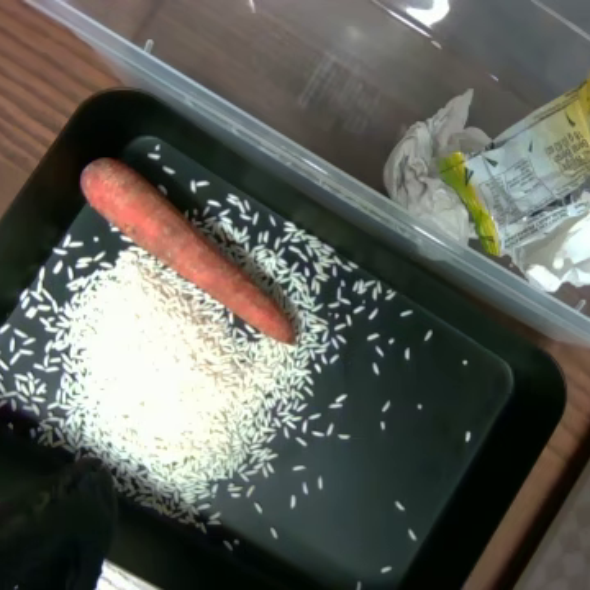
How far in the gripper's pointing direction does the green-and-white wrapper lie beyond the fingertips? Answer: 19 centimetres along the approach axis.
Relative to my gripper, is the orange-brown sausage on the left or the right? Answer: My answer: left.
What distance is the orange-brown sausage from the camera at? Answer: 26 centimetres or so.
how far is the black tray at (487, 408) in front of gripper along the direction its pointing Answer: Around 17 centimetres forward.
To line the hand up with the green-and-white wrapper, how far left or right, and how far up or down? Answer: 9 centimetres to the right and 2 centimetres up.
If I wanted my jaws lined up with the black tray, how far would I slide sideways? Answer: Should be 7 centimetres to the right.
